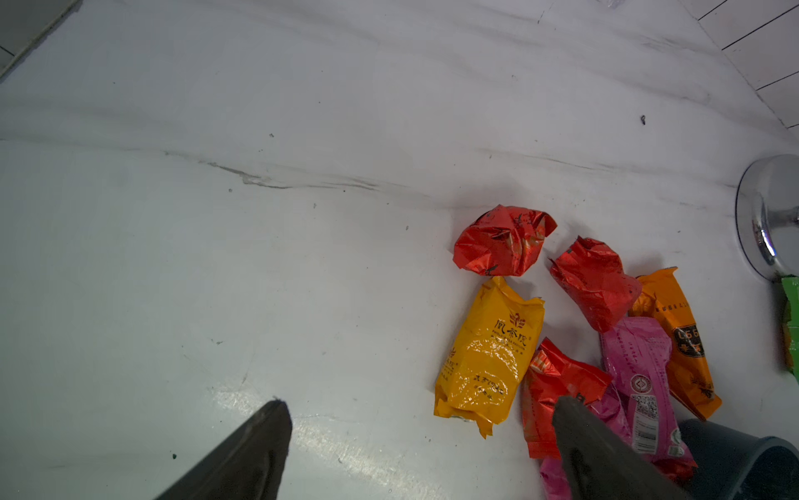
(1) To stop the red sachet near (497, 247) from being pushed sideways into the orange sachet near (661, 303), which side of the red sachet near (497, 247) should a stopper go on, right or left, as the camera sees it?
Solution: Right
(2) A stop to keep the red sachet near (497, 247) from being dragged toward the gripper should go on which side of the red sachet near (497, 247), right or left, in the camera's view?
Solution: Left
